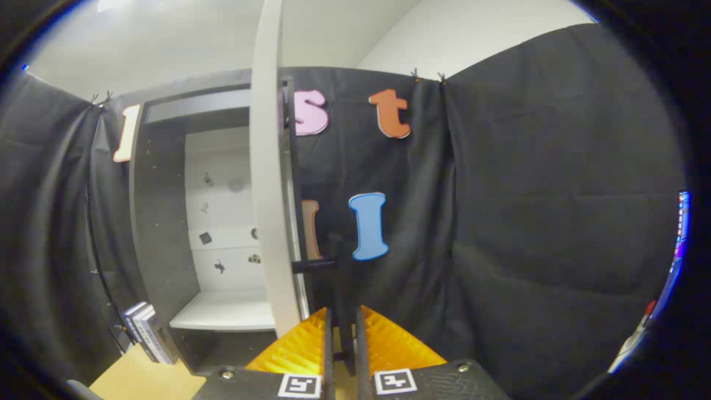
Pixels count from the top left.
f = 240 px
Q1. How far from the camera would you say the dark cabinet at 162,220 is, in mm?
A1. 481 millimeters

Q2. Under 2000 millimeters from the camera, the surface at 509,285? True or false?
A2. true

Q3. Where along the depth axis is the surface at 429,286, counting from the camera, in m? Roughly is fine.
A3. 1.11 meters

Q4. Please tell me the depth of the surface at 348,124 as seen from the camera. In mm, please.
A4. 1007 millimeters

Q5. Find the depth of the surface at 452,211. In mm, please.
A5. 1139 millimeters

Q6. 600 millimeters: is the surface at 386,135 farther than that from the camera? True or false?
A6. true

